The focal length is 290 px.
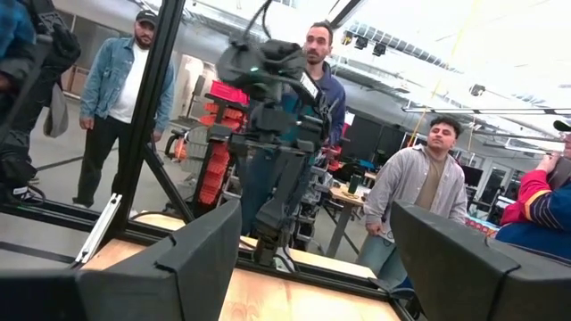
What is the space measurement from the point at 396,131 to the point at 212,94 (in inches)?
134.92

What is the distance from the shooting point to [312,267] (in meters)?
0.785

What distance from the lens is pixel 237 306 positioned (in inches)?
22.42

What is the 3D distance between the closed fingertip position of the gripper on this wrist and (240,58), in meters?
0.384

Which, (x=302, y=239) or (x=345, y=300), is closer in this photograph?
(x=345, y=300)

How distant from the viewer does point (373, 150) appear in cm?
490.1

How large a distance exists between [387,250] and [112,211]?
1790 millimetres

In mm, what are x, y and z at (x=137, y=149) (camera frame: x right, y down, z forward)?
(-324, -27, 622)

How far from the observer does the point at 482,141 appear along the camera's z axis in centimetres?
491.1

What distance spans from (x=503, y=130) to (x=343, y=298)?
553.6cm

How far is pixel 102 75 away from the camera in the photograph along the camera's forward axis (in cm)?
189.7

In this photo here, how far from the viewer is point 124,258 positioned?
1.968 feet

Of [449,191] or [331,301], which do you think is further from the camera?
[449,191]

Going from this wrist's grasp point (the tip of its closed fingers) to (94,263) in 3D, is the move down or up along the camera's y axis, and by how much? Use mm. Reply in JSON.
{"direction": "down", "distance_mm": 181}

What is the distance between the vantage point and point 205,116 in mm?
2751

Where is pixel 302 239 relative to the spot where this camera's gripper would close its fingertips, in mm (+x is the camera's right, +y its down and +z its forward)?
(125, 670, 2432)

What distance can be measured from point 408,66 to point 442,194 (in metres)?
3.478

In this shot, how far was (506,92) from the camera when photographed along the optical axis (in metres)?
4.461

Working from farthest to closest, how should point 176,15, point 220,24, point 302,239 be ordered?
point 220,24
point 302,239
point 176,15

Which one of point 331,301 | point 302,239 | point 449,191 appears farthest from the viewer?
point 302,239

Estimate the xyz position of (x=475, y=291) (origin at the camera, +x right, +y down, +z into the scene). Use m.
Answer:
(0.042, 0.029, 0.063)

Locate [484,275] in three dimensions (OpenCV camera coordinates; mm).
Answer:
(42, 24, 61)

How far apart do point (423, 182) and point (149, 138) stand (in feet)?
5.484

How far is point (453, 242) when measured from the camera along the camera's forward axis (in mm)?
70

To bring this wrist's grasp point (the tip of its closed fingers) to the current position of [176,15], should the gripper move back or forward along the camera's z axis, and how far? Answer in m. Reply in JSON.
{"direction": "forward", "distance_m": 0.482}

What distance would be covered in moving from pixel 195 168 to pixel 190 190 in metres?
0.216
